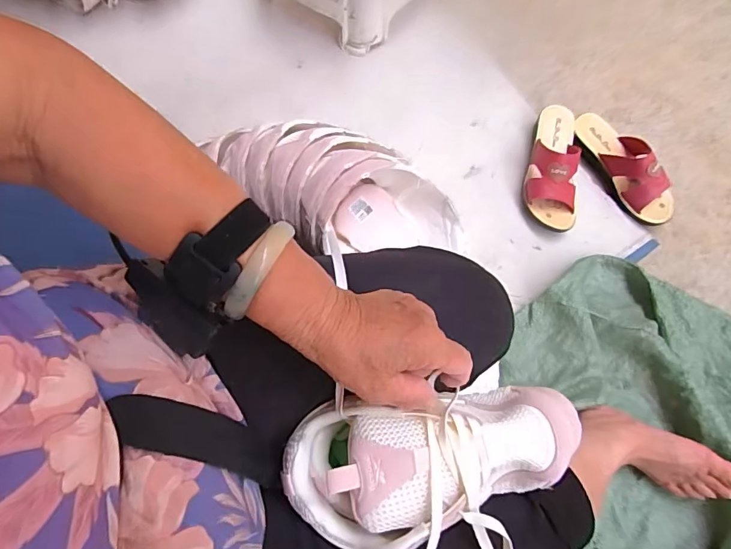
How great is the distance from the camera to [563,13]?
36.25 inches

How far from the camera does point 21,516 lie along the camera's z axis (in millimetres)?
156

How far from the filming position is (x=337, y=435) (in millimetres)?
368

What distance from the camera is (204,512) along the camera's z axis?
266 millimetres

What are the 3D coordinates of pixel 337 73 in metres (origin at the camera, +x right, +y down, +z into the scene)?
(-0.053, -0.382, 0.872)

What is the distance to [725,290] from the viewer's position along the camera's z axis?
77.1 centimetres

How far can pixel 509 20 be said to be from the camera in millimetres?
921

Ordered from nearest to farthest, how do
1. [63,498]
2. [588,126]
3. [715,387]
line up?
[63,498] → [715,387] → [588,126]

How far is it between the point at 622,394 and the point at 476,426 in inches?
19.43

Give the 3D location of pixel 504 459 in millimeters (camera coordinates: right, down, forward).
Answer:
(103, 137, 340)

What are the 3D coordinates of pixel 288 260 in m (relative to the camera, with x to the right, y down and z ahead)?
(-0.045, -0.008, 0.269)

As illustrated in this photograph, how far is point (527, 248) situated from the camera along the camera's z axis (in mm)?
770

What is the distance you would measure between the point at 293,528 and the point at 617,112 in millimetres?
890

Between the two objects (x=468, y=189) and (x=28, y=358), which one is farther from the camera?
(x=468, y=189)

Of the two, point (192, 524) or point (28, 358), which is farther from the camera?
point (192, 524)

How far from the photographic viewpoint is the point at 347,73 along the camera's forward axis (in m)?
0.871

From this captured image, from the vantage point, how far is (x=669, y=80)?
2.848 feet

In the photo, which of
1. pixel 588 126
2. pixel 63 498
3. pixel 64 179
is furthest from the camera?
pixel 588 126

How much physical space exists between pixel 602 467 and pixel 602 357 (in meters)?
0.182

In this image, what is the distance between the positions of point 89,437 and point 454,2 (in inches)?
39.75

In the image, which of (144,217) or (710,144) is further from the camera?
(710,144)

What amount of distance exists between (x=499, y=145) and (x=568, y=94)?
18.4cm

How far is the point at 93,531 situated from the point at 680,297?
82.5cm
